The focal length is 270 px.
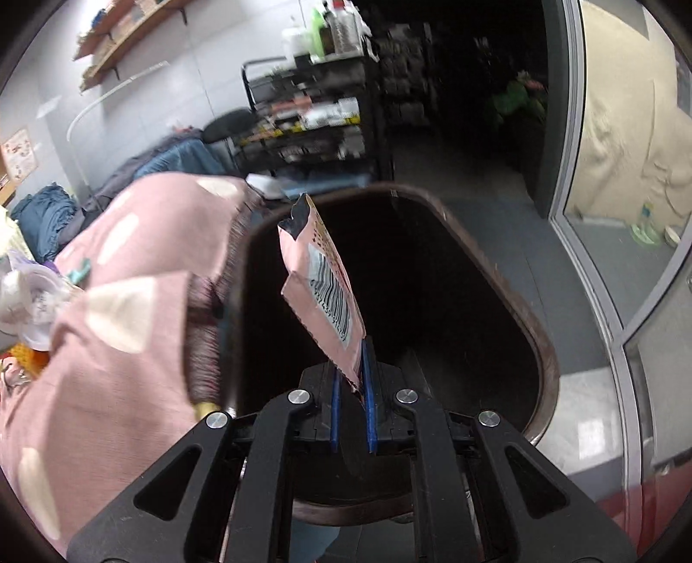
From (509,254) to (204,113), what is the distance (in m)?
1.685

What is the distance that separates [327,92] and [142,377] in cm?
69.7

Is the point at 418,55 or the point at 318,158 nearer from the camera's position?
the point at 318,158

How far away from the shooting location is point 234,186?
390mm

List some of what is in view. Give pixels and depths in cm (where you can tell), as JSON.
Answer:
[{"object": "brown-rimmed trash bin", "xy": [534, 347], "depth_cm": 13.8}, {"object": "pink snack wrapper", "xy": [322, 290], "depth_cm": 8.7}, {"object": "pink dotted tablecloth", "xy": [108, 312]}]

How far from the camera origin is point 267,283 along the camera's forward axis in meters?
0.273

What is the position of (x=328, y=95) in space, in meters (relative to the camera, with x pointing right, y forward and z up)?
(-0.057, 0.559, 0.468)

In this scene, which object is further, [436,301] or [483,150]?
[483,150]

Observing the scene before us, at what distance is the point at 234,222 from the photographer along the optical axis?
12.73 inches

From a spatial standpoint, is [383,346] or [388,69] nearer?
[383,346]

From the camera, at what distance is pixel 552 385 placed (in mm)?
113

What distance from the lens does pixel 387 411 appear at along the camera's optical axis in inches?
2.94

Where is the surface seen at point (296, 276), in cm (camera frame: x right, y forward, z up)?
(-1.6, 7.8, 0.1)

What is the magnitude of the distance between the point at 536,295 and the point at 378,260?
34.21 inches

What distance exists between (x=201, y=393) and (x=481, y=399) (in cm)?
24.3

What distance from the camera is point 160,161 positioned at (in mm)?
806

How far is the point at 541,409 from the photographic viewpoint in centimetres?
10.6

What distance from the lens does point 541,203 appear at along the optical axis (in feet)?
3.892
